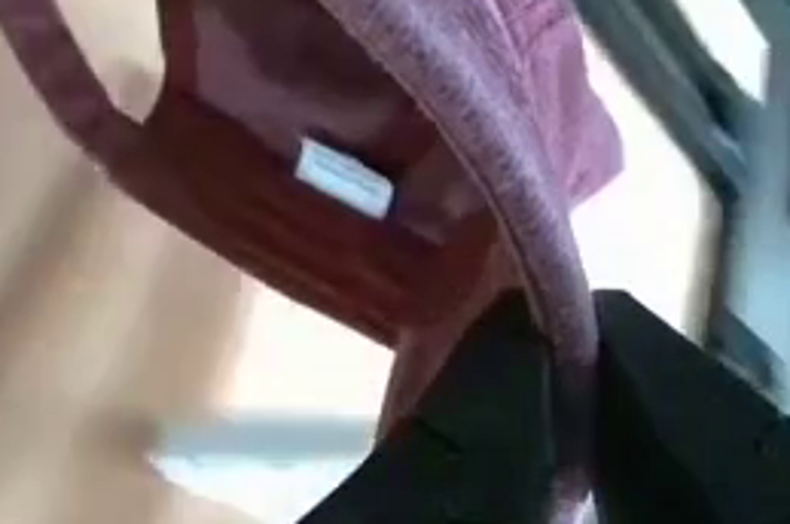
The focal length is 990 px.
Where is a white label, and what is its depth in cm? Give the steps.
Pixel: (343, 175)
Opposite edges: (300, 153), (390, 203)
Span in the image = √((390 - 300)² + (203 - 153)²) = 103 px
Actual span ≈ 1.5 cm
Depth = focal length × actual span / span in the image = 990 × 1.5 / 103 = 14.4 cm
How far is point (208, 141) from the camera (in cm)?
13.9
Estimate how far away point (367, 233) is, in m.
0.14
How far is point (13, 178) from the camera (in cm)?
29.4
